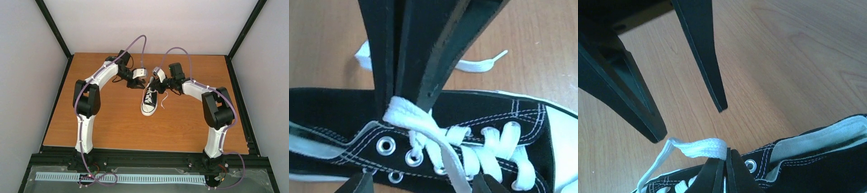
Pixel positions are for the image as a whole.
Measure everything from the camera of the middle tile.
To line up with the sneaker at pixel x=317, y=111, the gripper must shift left.
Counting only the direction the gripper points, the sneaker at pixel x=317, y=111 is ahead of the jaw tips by 8.9 cm.
